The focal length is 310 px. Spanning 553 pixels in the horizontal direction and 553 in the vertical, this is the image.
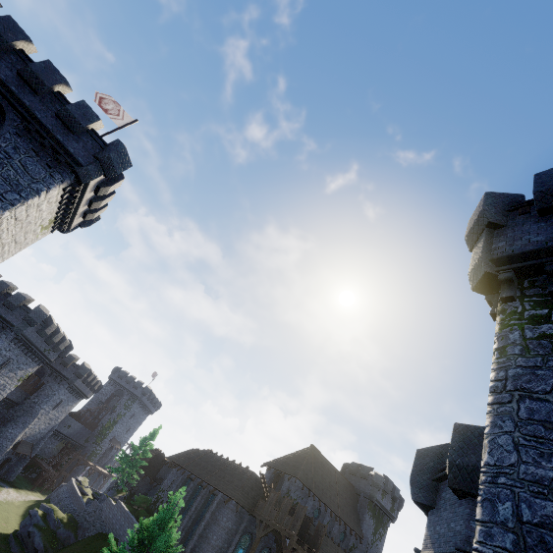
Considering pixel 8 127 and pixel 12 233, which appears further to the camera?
pixel 12 233

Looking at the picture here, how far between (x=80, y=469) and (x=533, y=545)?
272ft

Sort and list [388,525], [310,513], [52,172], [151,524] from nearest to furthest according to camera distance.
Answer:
[151,524] → [52,172] → [310,513] → [388,525]

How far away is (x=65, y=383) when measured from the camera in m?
50.6

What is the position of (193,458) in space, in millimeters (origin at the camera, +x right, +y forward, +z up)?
(-10739, 42728, -23710)

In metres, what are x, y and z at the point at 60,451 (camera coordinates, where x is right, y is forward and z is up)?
(-41.05, 62.66, -33.07)

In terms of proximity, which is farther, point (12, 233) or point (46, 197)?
point (12, 233)

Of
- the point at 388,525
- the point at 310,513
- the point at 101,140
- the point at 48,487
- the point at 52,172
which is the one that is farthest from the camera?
the point at 48,487

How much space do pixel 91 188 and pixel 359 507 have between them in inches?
2123

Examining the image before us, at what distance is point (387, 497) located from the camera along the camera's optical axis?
4914 centimetres

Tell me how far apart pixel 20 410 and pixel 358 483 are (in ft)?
170

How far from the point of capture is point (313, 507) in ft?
135

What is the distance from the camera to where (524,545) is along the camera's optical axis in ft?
15.3

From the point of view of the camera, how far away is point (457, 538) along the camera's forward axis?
8.56m

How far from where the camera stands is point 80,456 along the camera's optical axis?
6389 cm

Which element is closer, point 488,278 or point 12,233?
point 488,278

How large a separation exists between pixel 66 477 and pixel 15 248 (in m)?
60.9

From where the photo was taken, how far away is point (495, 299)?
869 cm

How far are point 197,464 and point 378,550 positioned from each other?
30.0 m

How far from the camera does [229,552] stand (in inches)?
1197

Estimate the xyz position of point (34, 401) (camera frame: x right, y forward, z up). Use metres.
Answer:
(-35.73, 48.54, -18.29)

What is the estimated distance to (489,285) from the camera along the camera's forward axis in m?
8.71

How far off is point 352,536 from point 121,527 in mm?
29846
